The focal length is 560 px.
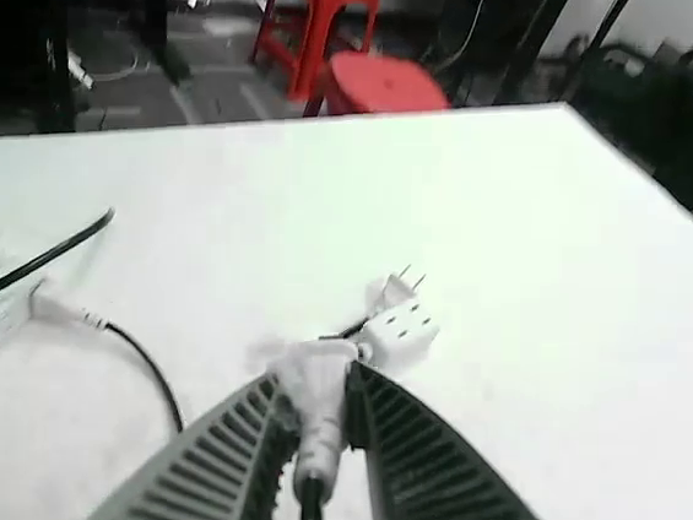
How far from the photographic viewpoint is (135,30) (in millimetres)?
1697

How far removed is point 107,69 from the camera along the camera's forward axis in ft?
5.12

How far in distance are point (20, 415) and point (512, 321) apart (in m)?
0.29

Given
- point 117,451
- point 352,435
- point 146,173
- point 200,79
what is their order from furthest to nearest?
1. point 200,79
2. point 146,173
3. point 117,451
4. point 352,435

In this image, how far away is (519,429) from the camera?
0.33 metres

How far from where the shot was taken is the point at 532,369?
35.4 centimetres

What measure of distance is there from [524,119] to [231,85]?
1.33m

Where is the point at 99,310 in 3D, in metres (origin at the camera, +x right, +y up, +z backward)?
(-0.129, -0.027, -0.288)

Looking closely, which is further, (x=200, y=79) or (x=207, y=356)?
(x=200, y=79)

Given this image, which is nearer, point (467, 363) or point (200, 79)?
point (467, 363)

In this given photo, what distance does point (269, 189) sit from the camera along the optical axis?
377 mm

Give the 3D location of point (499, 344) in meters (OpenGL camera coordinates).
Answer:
(0.097, -0.053, -0.359)

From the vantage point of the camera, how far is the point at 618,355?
38.5cm

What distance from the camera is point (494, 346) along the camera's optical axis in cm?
35.6

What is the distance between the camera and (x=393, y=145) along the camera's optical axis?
448 millimetres

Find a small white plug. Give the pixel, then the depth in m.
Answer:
(317, 426), 0.113 m

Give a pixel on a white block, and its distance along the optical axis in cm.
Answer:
[399,323], 33.7 cm

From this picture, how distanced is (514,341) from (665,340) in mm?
127

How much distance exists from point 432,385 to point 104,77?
1.53 meters
